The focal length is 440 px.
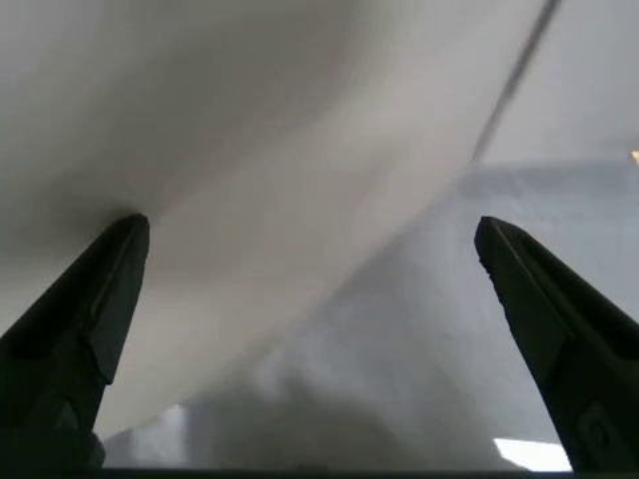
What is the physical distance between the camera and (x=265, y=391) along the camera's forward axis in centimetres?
71.4

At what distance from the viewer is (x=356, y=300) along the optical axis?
2.298 feet

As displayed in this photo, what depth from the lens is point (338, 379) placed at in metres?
0.69

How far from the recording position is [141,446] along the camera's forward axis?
2.462 ft

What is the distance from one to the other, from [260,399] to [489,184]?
0.49m

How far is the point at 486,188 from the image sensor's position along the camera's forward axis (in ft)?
2.20

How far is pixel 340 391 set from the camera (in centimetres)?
68.7

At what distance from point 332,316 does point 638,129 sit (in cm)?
45.6

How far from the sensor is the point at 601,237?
2.093 feet

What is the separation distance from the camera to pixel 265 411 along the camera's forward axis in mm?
710

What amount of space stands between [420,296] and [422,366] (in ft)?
0.34

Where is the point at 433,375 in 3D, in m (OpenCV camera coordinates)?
(0.166, 0.202, 0.660)

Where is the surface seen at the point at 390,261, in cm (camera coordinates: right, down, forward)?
(10.9, 3.5, 69.5)

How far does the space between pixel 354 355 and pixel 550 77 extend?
1.598 feet

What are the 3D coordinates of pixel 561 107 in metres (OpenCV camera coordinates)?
(0.193, -0.107, 0.366)

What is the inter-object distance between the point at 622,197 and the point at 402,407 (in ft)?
1.40

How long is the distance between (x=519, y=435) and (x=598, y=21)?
554mm

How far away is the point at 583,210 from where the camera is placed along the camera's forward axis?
0.64 m
